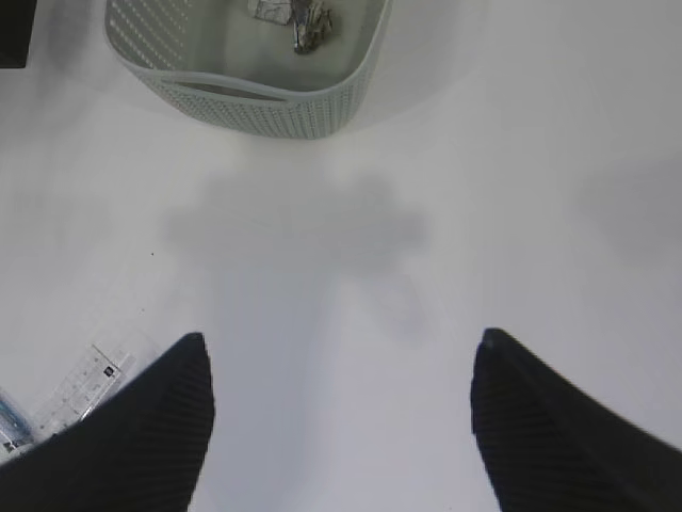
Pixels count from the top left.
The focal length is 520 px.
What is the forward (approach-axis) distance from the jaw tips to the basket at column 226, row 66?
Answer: 29.3 centimetres.
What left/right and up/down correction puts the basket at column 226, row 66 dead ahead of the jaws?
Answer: 7.4 centimetres to the left and 2.8 centimetres up.
